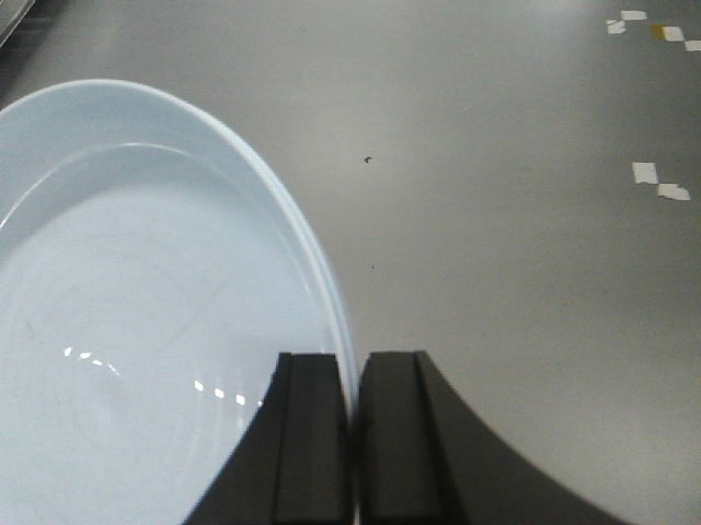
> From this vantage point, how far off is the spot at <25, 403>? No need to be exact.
The depth is 16 cm.
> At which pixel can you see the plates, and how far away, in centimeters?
<133, 329>, 16 cm
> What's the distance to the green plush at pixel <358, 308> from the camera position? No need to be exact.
I'd need a view that shows the green plush, and this one doesn't.
